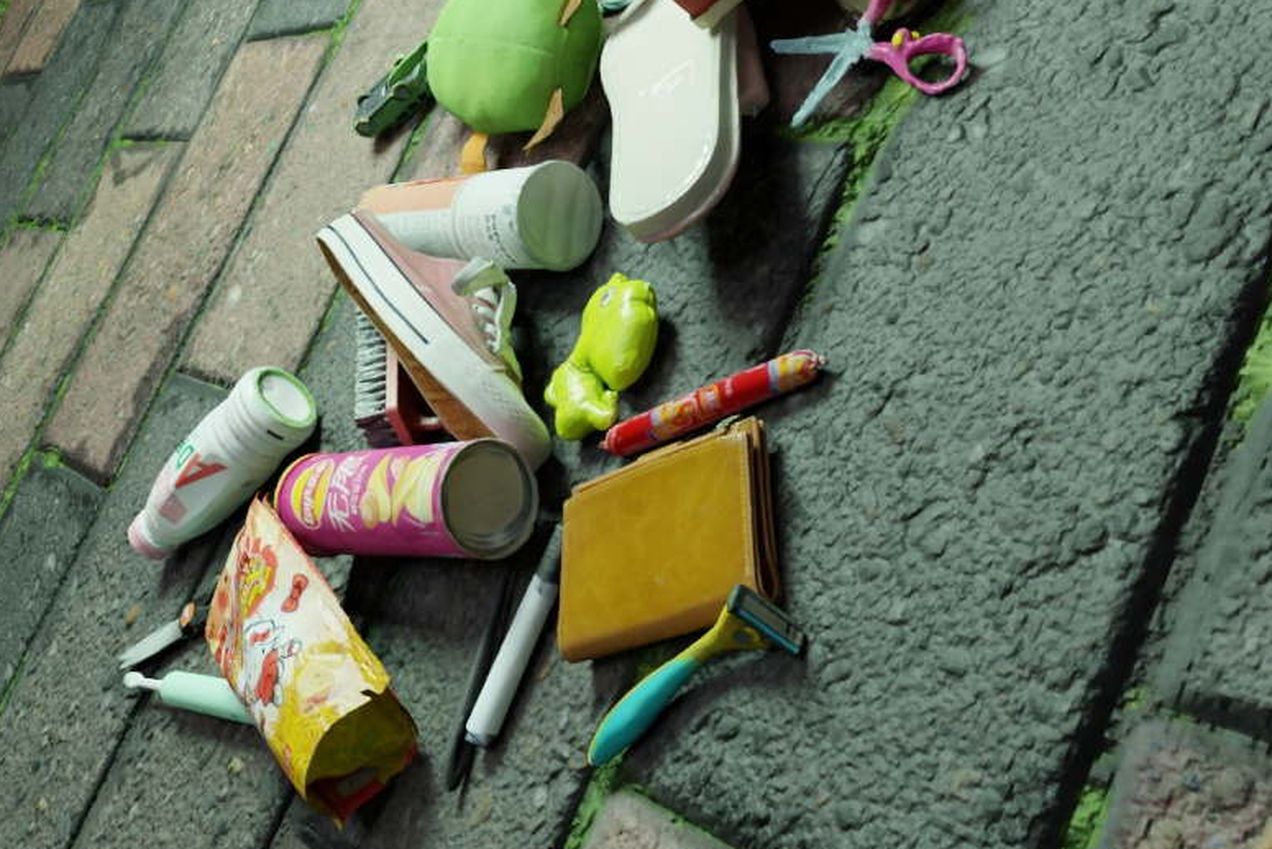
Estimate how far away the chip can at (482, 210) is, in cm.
104.9
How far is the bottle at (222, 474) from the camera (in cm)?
117.9
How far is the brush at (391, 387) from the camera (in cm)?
104.1
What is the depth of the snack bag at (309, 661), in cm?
93.8
